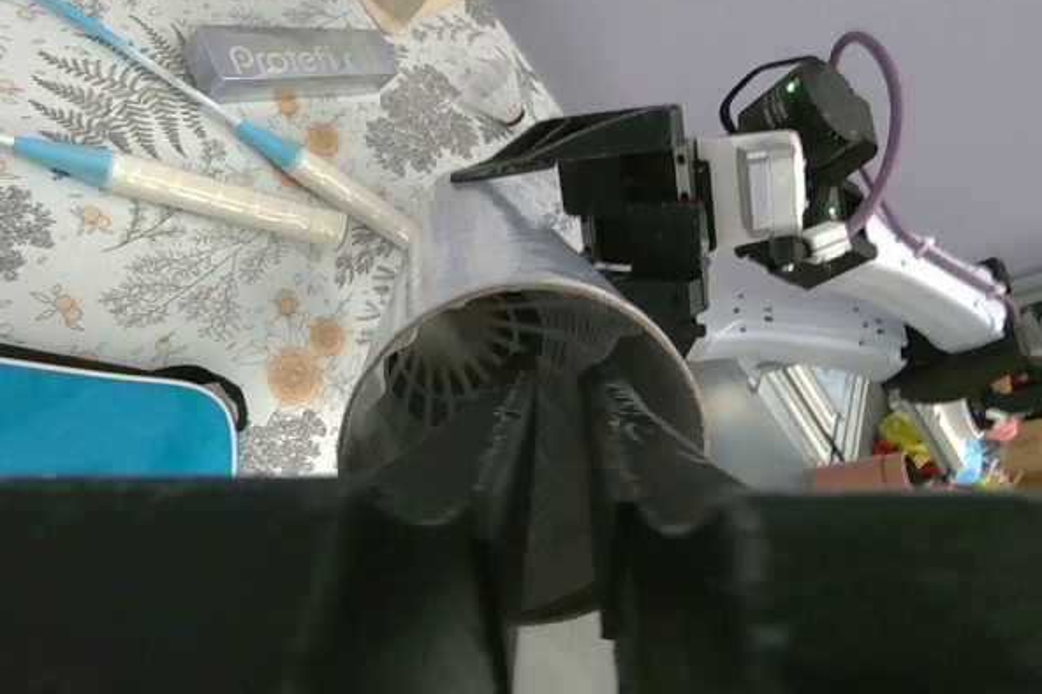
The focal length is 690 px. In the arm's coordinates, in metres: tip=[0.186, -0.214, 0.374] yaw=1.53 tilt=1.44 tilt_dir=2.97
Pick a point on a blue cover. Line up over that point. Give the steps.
Blue cover: at (67, 421)
Where the gripper would land: (102, 545)
Offset right in the image ≈ -0.040 m
Offset up in the image ≈ 0.055 m
Image right, in the arm's axes = (cos(yaw), sin(yaw)) = (cos(1.53), sin(1.53)) = (0.041, 0.999)
Image up, in the arm's axes = (-sin(yaw), cos(yaw)) = (-0.999, 0.041)
Move = offset right × image right + offset up × image up = -0.040 × (0.041, 0.999) + 0.055 × (-0.999, 0.041) = (-0.057, -0.038) m
New position = tip + move = (0.186, -0.214) + (-0.057, -0.038) = (0.129, -0.252) m
Length of the move = √((-0.057)² + (-0.038)²) = 0.069 m
Lined up before the move (within 0.02 m)? 0.069 ≥ 0.02, so no
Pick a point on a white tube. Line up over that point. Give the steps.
White tube: at (150, 182)
Where the gripper would land: (102, 545)
Offset right in the image ≈ -0.045 m, after correcting for the viewing angle (in raw pixels, the point is right of the landing spot)
Offset up in the image ≈ 0.213 m
Image right, in the arm's axes = (cos(yaw), sin(yaw)) = (cos(1.53), sin(1.53)) = (0.041, 0.999)
Image up, in the arm's axes = (-sin(yaw), cos(yaw)) = (-0.999, 0.041)
Move = offset right × image right + offset up × image up = -0.045 × (0.041, 0.999) + 0.213 × (-0.999, 0.041) = (-0.215, -0.036) m
New position = tip + move = (0.186, -0.214) + (-0.215, -0.036) = (-0.029, -0.250) m
Length of the move = √((-0.215)² + (-0.036)²) = 0.218 m
Lined up before the move (within 0.02 m)? 0.218 ≥ 0.02, so no
